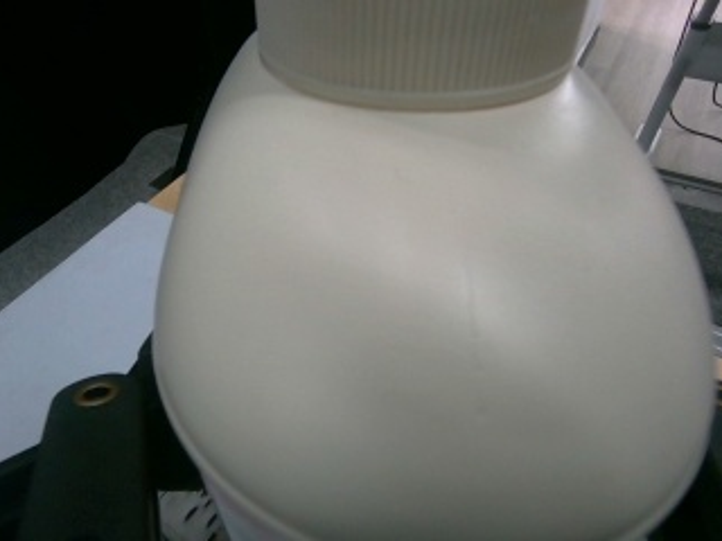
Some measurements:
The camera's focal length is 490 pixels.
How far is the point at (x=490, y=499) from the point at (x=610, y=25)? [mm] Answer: Looks like 2561 millimeters.
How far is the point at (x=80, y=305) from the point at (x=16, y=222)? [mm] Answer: Looks like 1173 millimeters.
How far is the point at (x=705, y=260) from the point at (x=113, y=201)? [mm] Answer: Looks like 1616 millimeters.
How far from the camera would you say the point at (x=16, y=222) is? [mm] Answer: The camera is 1280 millimeters from the point at (x=16, y=222).
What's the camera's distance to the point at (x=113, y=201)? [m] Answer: Close to 1.448 meters.
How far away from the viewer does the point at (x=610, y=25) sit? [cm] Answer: Close to 213.9 centimeters.
